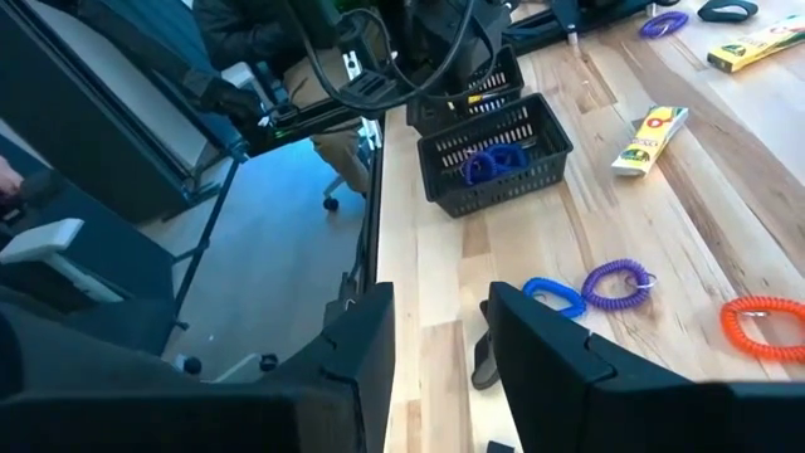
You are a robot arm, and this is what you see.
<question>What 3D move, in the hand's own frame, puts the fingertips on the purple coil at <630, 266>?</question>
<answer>Right: 0.181 meters, down: 0.101 meters, forward: 0.225 meters</answer>
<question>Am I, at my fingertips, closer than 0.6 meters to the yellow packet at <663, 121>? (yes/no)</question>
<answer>Yes</answer>
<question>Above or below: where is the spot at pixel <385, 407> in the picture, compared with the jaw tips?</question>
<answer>Below</answer>
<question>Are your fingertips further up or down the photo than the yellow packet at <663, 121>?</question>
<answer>Down</answer>
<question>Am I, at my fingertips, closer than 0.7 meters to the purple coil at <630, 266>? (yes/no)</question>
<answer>Yes</answer>
